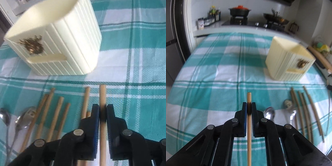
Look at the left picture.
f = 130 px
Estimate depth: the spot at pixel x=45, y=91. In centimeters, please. 26.3 centimeters or so.
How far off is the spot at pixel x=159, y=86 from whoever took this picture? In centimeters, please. The spot at pixel x=159, y=86 sits about 17.8 centimeters away.
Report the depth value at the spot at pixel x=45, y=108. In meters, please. 0.239 meters, roughly.
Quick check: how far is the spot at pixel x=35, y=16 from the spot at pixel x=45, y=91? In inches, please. I'd say 7.1 inches.
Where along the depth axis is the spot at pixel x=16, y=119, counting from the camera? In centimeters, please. That's 25.8 centimeters.
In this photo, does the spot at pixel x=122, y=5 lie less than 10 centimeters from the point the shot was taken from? No
